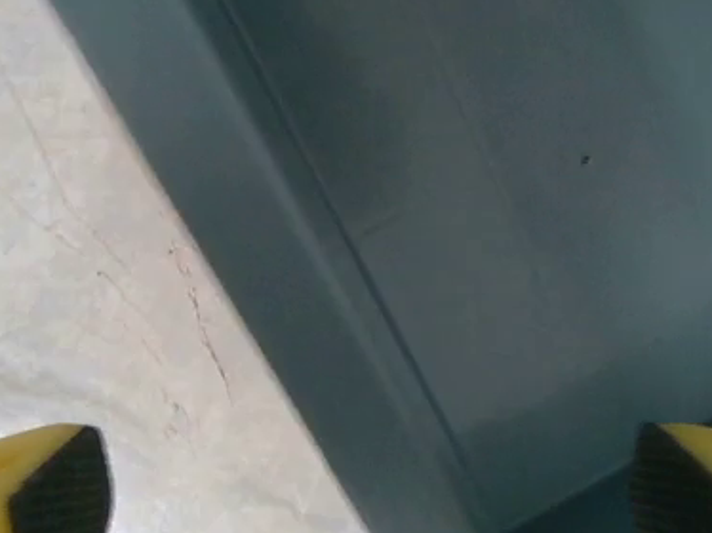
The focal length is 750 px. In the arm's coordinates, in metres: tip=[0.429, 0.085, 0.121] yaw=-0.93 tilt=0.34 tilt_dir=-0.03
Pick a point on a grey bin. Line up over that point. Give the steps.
Grey bin: at (537, 56)
Where the gripper would land: (370, 464)
Error right in the image ~ 0.065 m
Error up in the image ~ 0.046 m
Image right, in the arm's axes = (cos(yaw), sin(yaw)) = (cos(-0.93), sin(-0.93)) = (0.598, -0.802)
Image up, in the arm's axes = (-sin(yaw), cos(yaw)) = (0.802, 0.598)
Move = error right * image right + error up * image up = 0.065 * (0.598, -0.802) + 0.046 * (0.802, 0.598) = (0.076, -0.025) m
Goal = tip + move = (0.429, 0.085) + (0.076, -0.025) = (0.505, 0.060) m
Length of the move = sqrt(0.076**2 + (-0.025)**2) = 0.080 m
Lined up already (within 0.02 m)? 0.080 >= 0.02, so no
